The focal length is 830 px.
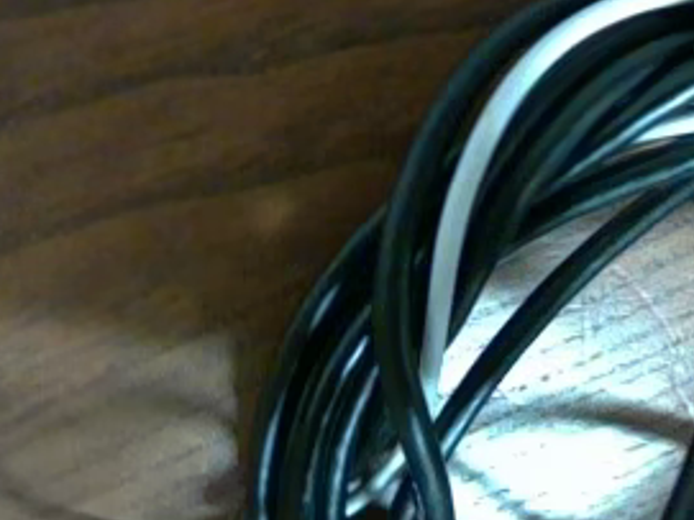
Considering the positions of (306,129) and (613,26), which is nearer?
(613,26)

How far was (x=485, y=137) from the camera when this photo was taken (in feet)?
0.312

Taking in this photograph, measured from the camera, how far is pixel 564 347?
128 mm

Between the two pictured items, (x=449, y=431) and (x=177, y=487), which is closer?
(x=449, y=431)

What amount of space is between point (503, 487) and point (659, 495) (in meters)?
0.029

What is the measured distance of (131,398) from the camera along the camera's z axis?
128mm

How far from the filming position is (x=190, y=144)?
119mm

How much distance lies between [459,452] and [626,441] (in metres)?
0.029

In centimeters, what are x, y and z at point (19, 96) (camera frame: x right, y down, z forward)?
(-4.0, -2.0, 11.7)

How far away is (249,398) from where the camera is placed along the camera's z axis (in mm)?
129

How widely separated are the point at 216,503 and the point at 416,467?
0.141ft

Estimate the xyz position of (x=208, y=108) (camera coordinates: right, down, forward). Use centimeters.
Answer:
(-1.7, -2.0, 11.8)

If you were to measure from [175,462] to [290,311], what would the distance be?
2.9cm

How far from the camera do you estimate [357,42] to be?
115 millimetres

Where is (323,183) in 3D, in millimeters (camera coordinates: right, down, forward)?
(-3, -11, 120)

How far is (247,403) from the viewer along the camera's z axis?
0.129 meters

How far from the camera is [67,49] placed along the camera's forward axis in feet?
0.379

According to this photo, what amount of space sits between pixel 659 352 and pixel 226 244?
69 millimetres

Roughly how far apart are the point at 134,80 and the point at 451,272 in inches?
1.93

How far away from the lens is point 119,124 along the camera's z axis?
11.8 cm
